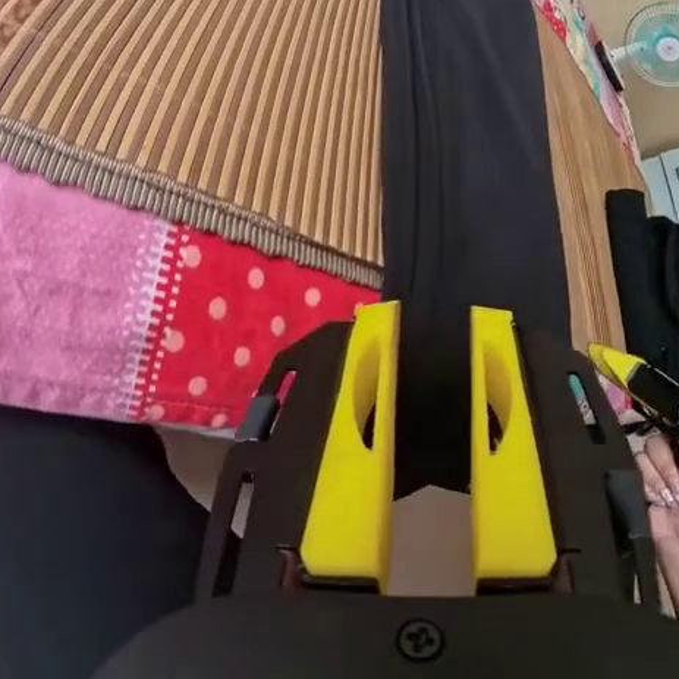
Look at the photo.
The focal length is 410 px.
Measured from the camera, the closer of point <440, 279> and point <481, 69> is point <440, 279>.
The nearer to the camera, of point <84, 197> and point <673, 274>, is point <84, 197>.
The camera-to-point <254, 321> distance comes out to 217 mm.
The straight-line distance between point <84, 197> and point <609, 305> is 819 mm.
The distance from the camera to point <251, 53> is 222 mm.
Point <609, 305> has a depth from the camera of 685 mm.
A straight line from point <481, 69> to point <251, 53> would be 275 mm long.
